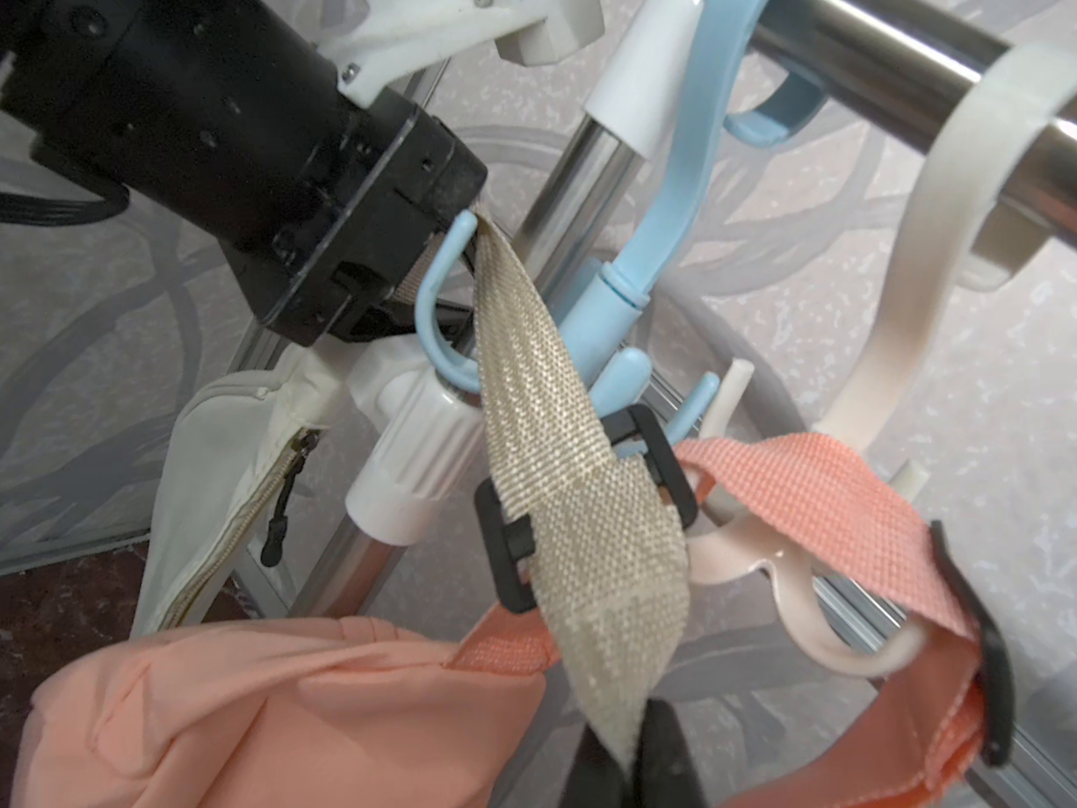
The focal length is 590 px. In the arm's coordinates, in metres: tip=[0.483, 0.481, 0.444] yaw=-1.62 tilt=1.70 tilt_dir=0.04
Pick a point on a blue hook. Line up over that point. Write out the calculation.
Blue hook: at (681, 221)
Where the gripper would land: (630, 723)
Error right in the picture ≈ -0.030 m, ignoring height (the point only appears right of the landing spot because of the viewpoint)
Error up in the picture ≈ 0.065 m
Picture right, in the arm's axes = (cos(yaw), sin(yaw)) = (cos(-1.62), sin(-1.62)) = (-0.049, -0.999)
Picture up, in the arm's axes = (-sin(yaw), cos(yaw)) = (0.999, -0.049)
Move = error right · picture right + error up · picture up = -0.030 · (-0.049, -0.999) + 0.065 · (0.999, -0.049) = (0.066, 0.027) m
Target = tip + move = (0.483, 0.481) + (0.066, 0.027) = (0.549, 0.508) m
Distance to move = √(0.066² + 0.027²) = 0.071 m
Lined up before the move (within 0.02 m)? 0.071 ≥ 0.02, so no
